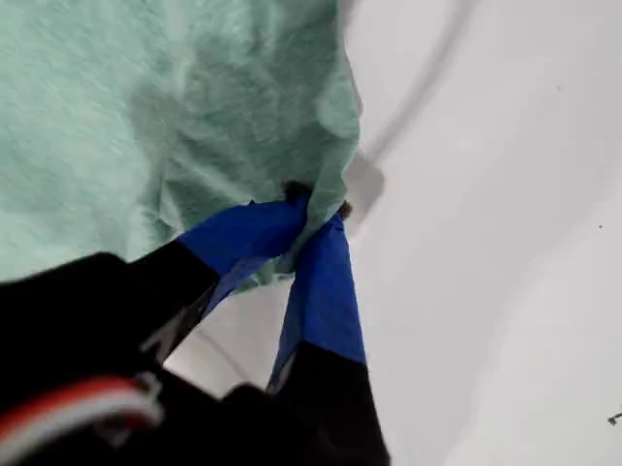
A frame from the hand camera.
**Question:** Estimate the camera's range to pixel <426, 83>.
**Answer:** About 6.4 inches.

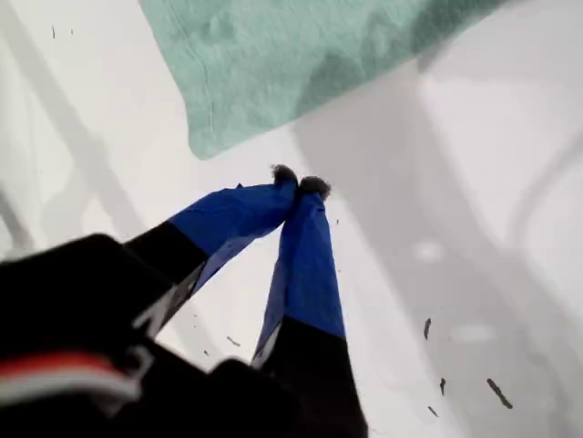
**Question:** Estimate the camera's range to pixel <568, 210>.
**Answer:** About 6.3 inches.

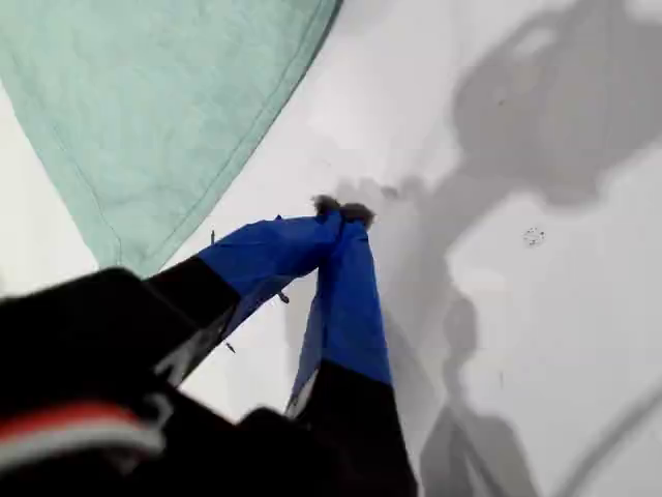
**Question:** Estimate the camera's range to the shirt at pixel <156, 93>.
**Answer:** About 9.5 inches.

